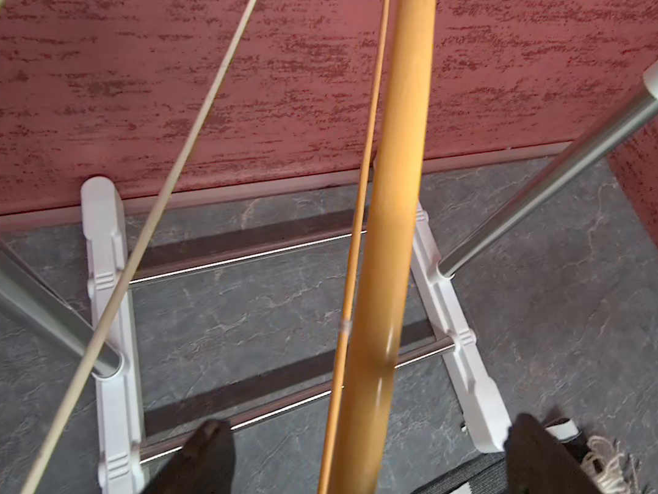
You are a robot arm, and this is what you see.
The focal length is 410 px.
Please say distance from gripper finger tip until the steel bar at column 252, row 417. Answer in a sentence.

The gap between the jaw tips and the steel bar at column 252, row 417 is about 15.0 inches.

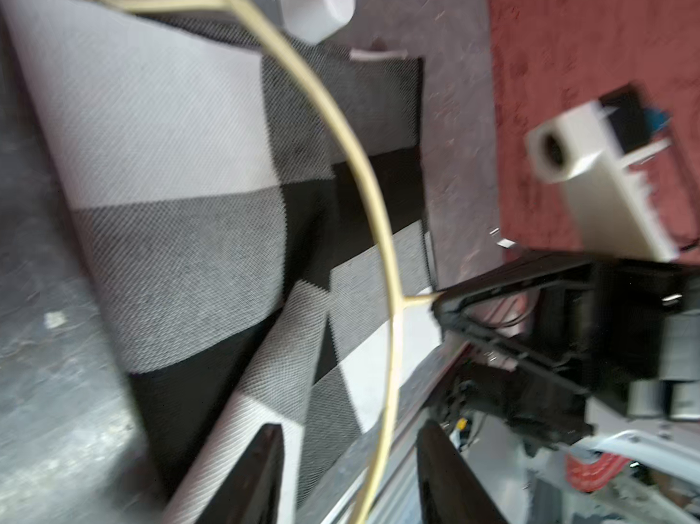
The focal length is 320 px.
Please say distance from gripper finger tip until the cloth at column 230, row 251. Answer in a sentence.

The gap between the jaw tips and the cloth at column 230, row 251 is about 4.9 inches.

